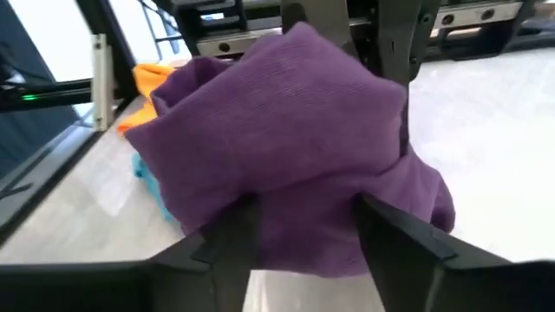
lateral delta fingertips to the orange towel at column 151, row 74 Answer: 20.7 cm left.
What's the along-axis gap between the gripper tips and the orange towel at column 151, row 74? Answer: 34.0 cm.
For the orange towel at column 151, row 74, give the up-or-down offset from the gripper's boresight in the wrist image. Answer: 2.6 cm up.
